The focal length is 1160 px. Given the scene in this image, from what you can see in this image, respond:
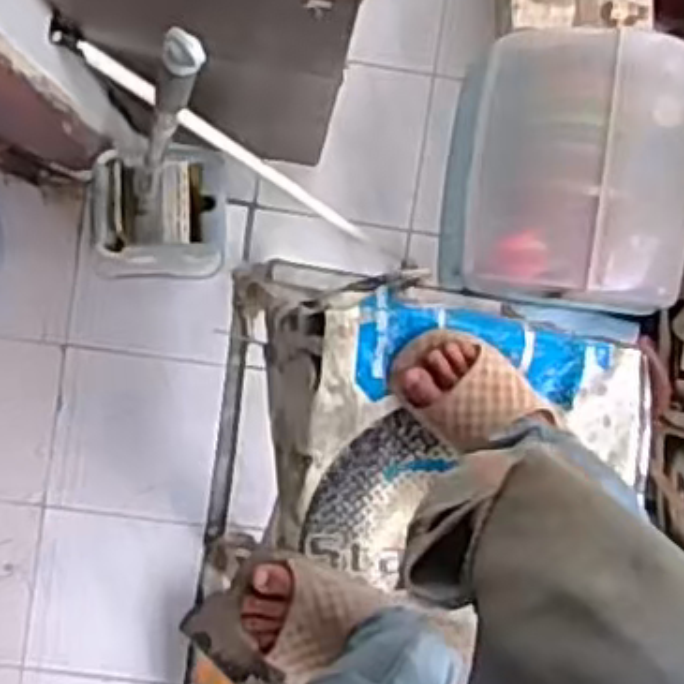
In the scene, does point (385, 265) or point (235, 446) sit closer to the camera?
point (235, 446)

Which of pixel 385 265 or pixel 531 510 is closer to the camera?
pixel 531 510

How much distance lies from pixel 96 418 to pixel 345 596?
102.3 centimetres

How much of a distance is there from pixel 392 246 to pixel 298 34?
1.367 feet

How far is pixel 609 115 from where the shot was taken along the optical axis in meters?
1.708

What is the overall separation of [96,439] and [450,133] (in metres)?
0.854

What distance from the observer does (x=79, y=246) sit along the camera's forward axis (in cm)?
205.0

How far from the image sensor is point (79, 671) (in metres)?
2.090

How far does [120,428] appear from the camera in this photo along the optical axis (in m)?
2.081

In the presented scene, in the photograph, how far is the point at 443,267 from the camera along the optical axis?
209.2cm

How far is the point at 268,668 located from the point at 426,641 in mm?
177

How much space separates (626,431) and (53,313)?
1.189m

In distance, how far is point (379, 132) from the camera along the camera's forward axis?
214.9cm

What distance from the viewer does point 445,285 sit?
2052mm

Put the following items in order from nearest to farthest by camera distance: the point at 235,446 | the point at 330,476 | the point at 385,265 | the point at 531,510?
the point at 531,510, the point at 330,476, the point at 235,446, the point at 385,265

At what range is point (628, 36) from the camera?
174.6 cm

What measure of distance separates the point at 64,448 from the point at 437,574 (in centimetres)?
139.9

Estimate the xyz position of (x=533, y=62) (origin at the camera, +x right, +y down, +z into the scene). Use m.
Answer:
(0.291, -0.425, 1.755)

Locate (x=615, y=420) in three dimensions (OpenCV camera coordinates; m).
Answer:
(0.284, 0.081, 1.207)

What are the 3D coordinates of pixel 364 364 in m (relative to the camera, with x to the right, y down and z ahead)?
(0.023, 0.023, 1.193)

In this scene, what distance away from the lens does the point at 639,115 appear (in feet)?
5.806

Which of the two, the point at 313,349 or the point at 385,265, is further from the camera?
the point at 385,265

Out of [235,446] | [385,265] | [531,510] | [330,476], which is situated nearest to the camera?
[531,510]
